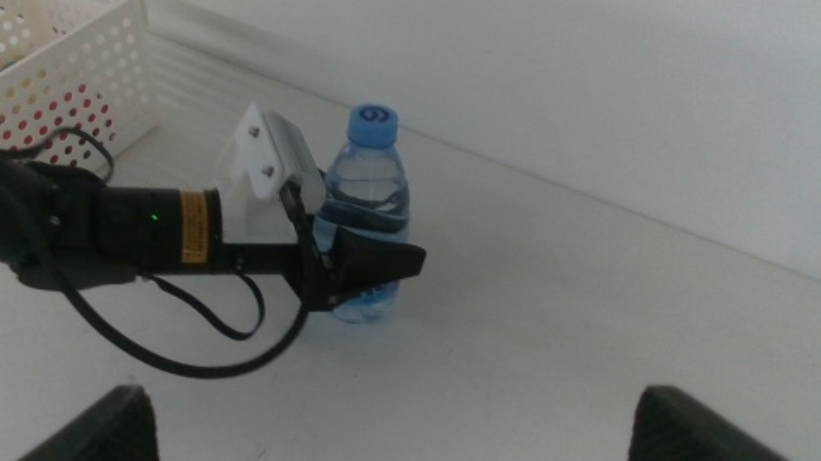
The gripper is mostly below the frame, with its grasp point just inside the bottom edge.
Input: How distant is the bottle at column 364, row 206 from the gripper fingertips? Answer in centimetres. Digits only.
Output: 38.7
